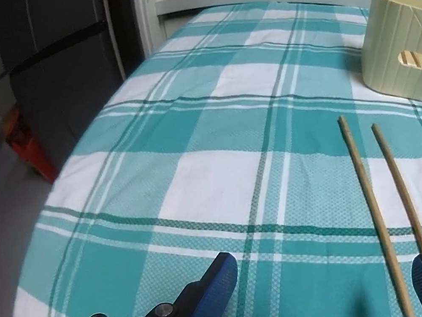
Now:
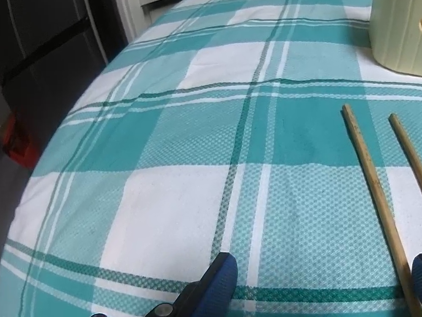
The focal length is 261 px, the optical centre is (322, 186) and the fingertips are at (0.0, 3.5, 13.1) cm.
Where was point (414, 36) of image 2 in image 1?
[393, 67]
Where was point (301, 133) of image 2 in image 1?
[309, 133]
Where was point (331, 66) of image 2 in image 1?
[330, 87]
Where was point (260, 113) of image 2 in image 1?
[280, 119]
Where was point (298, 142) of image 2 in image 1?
[308, 139]
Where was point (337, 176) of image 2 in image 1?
[334, 161]
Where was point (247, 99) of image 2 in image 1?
[269, 108]
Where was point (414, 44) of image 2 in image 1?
[393, 72]
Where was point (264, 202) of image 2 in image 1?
[287, 175]
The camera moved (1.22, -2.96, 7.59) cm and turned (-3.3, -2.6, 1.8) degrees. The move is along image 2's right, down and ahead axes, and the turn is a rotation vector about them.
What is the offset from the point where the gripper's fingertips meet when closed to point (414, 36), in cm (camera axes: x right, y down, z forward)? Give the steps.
In image 1: (393, 67)
Lens distortion: too large to triangulate
Estimated depth ~ 19.9 cm
Right of the camera ~ 8.3 cm
Down from the camera ~ -13.6 cm
Offset = (right, down, depth) - fingertips = (8.3, -13.6, 19.9) - (0.0, 3.5, 13.1) = (8.3, -17.1, 6.8) cm
Is that point where the fingertips would close? no
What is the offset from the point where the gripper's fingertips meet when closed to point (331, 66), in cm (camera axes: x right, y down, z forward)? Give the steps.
In image 1: (330, 87)
Lens distortion: too large to triangulate
Estimated depth ~ 23.0 cm
Right of the camera ~ 0.8 cm
Down from the camera ~ -11.4 cm
Offset = (right, down, depth) - fingertips = (0.8, -11.4, 23.0) - (0.0, 3.5, 13.1) = (0.8, -14.9, 9.9) cm
Is that point where the fingertips would close? no
